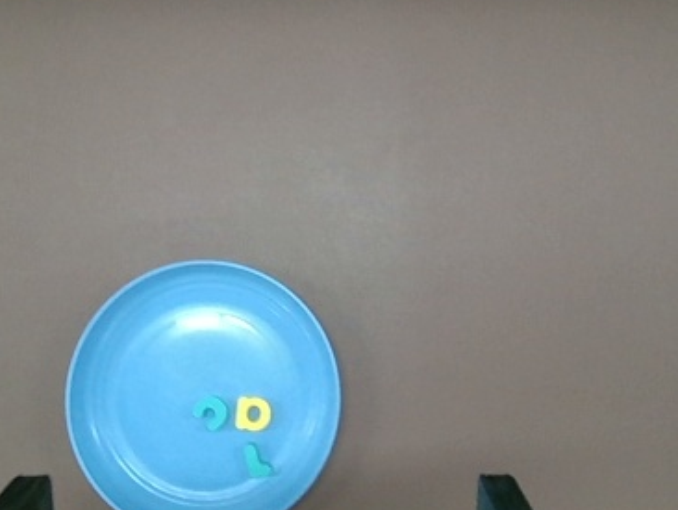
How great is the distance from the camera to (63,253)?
0.55 meters

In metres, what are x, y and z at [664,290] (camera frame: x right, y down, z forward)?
(0.252, 0.027, 0.567)

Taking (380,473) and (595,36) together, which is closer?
(380,473)

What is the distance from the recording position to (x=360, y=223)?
56.0cm

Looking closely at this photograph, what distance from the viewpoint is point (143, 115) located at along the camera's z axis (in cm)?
55.9

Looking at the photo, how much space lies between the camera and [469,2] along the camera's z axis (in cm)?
57.9

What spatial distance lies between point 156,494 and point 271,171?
0.25m

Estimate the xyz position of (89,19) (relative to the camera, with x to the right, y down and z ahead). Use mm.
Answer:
(-202, -191, 564)

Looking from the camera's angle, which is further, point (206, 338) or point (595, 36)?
point (595, 36)

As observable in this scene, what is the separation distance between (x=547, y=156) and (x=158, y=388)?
0.35 m

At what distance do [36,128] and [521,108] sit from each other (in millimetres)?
386

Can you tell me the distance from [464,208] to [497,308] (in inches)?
3.20

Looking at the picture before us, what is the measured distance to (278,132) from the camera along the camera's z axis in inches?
22.18

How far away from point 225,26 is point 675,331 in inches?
16.80

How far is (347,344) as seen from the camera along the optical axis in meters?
0.55

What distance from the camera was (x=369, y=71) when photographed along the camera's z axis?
57.1 cm

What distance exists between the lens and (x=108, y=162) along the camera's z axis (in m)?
0.56

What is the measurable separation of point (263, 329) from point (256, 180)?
11.5 cm

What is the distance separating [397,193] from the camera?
56.3 centimetres

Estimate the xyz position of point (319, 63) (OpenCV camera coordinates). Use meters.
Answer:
(-0.016, -0.153, 0.570)

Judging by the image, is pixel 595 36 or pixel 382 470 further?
pixel 595 36
